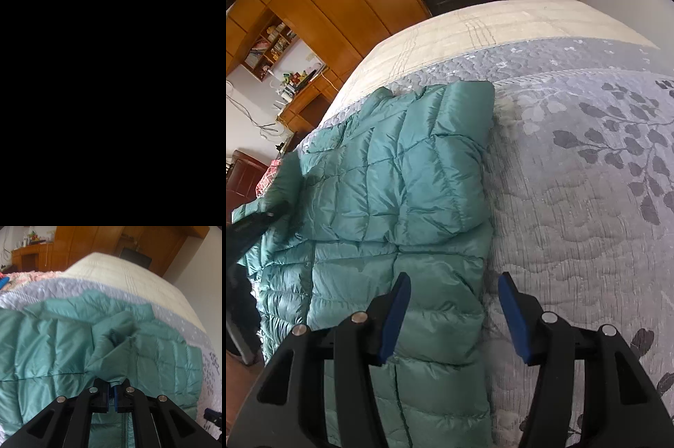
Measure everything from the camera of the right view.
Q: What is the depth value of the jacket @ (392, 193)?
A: 19.6 centimeters
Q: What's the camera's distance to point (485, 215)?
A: 16.4 centimeters
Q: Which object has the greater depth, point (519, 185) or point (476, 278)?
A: Point (519, 185)
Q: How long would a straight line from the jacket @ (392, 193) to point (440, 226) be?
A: 6.7 centimeters
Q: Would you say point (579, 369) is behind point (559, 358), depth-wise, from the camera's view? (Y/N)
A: Y
